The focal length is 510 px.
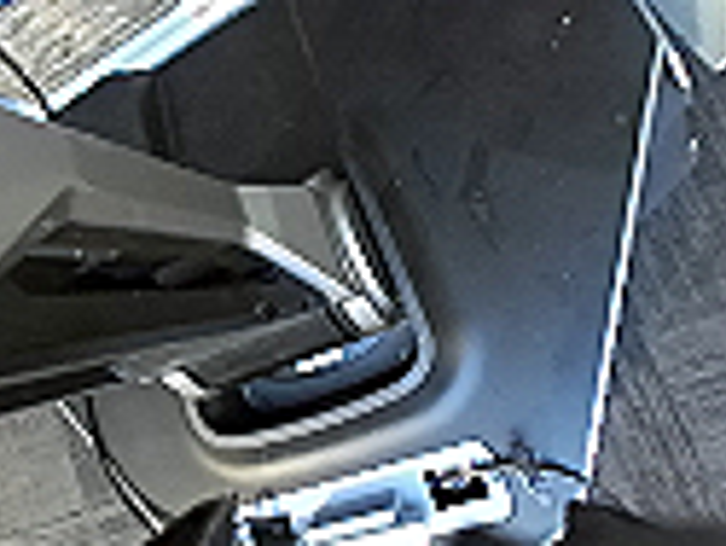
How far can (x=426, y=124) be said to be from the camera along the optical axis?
41.3 centimetres

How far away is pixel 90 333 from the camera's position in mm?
144

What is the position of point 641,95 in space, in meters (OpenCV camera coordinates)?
(0.191, -0.122, 0.371)

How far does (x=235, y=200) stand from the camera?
25.4cm

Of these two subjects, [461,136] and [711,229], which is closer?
[461,136]

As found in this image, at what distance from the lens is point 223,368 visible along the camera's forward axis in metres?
0.373

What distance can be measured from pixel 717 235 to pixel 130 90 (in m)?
0.670

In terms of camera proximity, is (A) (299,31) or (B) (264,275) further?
(A) (299,31)

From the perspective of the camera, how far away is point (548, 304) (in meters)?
0.371

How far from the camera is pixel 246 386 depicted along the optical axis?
46.0 cm

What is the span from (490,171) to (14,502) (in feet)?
3.286

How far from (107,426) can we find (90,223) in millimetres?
387

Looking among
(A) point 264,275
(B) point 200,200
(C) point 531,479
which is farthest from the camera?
(C) point 531,479

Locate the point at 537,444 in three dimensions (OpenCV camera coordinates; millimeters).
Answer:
(119, 118, 361)

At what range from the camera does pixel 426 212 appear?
40.4cm

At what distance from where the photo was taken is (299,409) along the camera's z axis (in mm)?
446

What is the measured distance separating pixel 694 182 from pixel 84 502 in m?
1.016

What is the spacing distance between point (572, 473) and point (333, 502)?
17.4cm

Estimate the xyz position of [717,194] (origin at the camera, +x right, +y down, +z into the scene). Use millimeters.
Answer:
(399, -89, 615)

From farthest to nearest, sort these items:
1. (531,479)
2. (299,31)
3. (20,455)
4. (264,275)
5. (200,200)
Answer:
(20,455)
(299,31)
(531,479)
(264,275)
(200,200)

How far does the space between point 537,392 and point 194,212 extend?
0.270 m

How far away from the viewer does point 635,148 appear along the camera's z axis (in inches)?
14.46

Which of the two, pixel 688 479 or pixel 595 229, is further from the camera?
pixel 688 479
